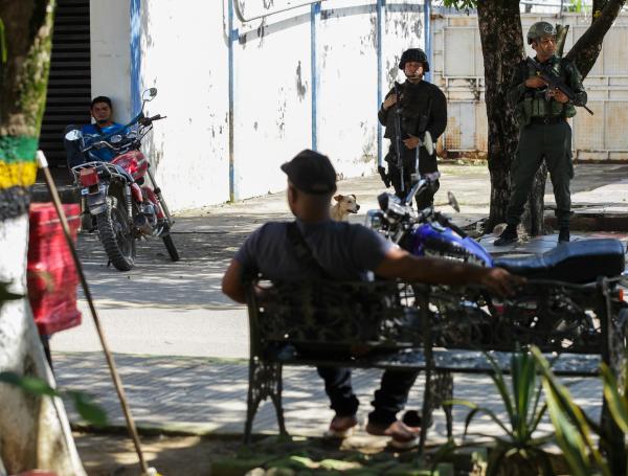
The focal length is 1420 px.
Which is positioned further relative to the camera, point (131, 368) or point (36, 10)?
point (131, 368)

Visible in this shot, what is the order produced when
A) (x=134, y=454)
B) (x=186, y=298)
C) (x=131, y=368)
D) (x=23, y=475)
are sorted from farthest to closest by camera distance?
(x=186, y=298)
(x=131, y=368)
(x=134, y=454)
(x=23, y=475)

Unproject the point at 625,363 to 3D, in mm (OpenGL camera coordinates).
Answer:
(1190, -480, -5441)

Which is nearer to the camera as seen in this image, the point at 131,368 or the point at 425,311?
the point at 425,311

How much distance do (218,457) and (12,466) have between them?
33.9 inches

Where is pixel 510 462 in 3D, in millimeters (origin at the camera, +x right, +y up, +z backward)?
(684, -784, -4961)

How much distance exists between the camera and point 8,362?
549 cm

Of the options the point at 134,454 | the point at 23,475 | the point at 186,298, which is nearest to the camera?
the point at 23,475

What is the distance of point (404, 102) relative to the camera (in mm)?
13305

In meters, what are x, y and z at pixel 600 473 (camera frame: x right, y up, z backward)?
(0.96, -0.79, -4.76)

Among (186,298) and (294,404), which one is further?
(186,298)

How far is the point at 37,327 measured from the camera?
5887 mm

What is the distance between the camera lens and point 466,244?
7.75m

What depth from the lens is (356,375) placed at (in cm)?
764

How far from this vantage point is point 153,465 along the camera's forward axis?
606 cm

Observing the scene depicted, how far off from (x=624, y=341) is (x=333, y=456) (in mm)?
1553

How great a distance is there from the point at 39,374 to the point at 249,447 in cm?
89

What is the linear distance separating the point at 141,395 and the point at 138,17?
10.4m

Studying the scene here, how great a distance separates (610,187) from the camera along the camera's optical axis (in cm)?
2058

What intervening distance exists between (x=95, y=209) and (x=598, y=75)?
15.1 meters

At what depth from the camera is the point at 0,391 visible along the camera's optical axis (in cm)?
548

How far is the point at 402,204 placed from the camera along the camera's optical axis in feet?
25.9

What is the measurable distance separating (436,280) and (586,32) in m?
9.38
